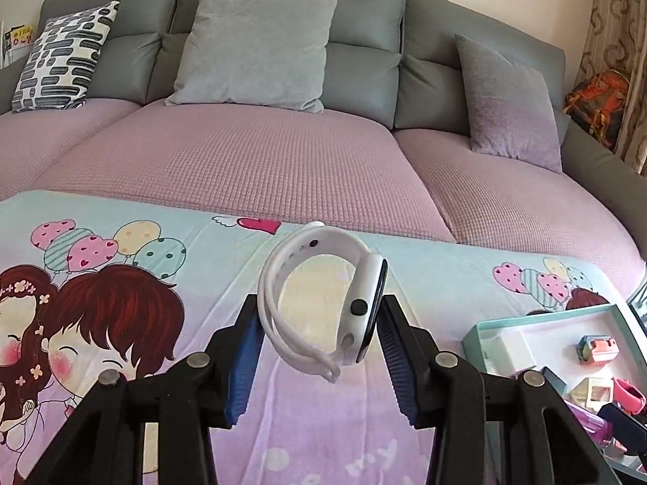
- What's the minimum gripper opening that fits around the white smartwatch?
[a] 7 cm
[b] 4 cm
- b
